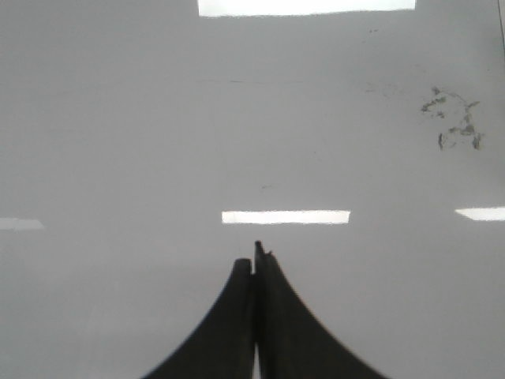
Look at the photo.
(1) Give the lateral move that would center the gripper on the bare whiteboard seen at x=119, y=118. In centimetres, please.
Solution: left: 12.1 cm
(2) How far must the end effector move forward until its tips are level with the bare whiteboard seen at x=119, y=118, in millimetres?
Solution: approximately 246 mm
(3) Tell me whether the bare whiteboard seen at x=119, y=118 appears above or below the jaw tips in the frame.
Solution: above
